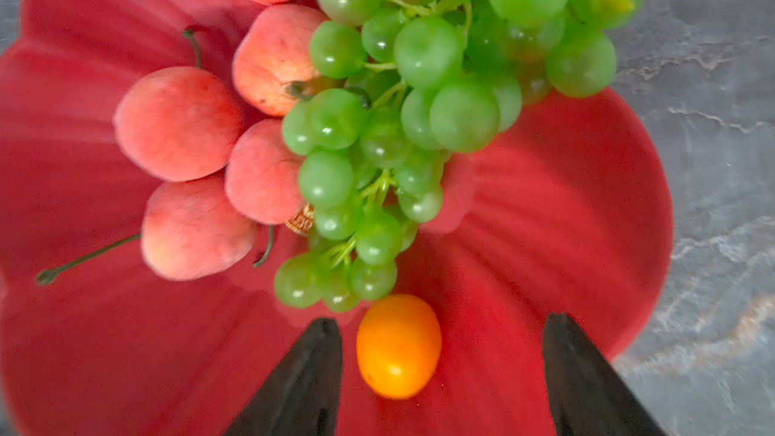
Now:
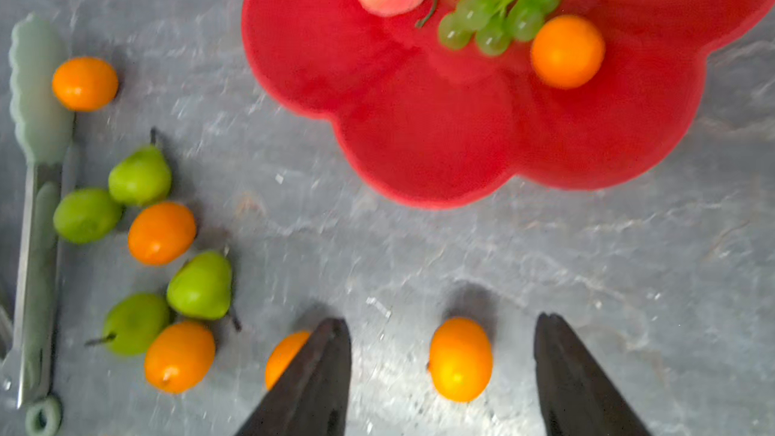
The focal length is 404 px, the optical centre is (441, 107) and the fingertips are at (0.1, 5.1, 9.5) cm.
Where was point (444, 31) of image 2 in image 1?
[283, 289]
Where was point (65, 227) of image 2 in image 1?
out of view
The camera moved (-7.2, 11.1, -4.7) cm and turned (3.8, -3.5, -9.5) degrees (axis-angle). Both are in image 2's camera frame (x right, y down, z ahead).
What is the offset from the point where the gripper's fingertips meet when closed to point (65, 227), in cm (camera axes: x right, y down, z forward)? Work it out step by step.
Match in image 1: out of view, so can't triangulate
Depth: about 23.9 cm
Right of the camera: about -22.3 cm
Down from the camera: about 6.6 cm
From the fingertips = (right, down, depth) - fingertips = (-22.3, 6.6, 23.9) - (0.1, 5.1, 9.5) = (-22.4, 1.5, 14.4) cm
Between the fingers? no
